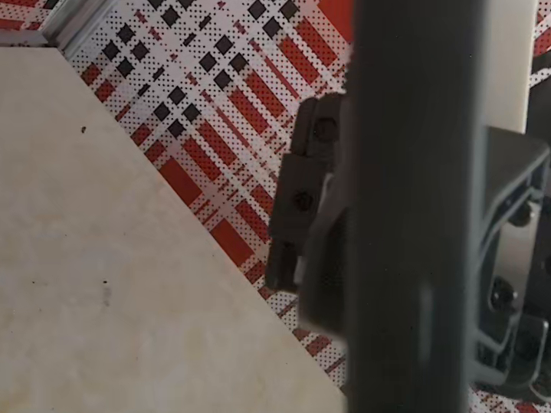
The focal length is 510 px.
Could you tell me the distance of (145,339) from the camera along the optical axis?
566 millimetres

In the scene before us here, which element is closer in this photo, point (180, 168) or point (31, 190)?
point (31, 190)

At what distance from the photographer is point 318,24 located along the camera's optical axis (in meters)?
0.687

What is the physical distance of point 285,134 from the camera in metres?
0.744

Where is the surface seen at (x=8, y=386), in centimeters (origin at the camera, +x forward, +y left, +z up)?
(45.7, 18.9, -12.2)

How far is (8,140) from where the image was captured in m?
0.605

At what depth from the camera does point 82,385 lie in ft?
1.625

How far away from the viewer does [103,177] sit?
26.26 inches

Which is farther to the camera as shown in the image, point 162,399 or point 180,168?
point 180,168

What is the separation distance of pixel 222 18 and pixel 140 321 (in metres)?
0.388

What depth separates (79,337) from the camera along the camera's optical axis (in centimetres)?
52.1

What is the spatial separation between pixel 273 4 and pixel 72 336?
440 mm

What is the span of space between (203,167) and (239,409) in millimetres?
335

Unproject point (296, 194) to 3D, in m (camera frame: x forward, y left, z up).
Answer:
(0.179, -0.009, 0.004)

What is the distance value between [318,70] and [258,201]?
0.201 metres

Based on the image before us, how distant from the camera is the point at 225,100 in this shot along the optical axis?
0.762m

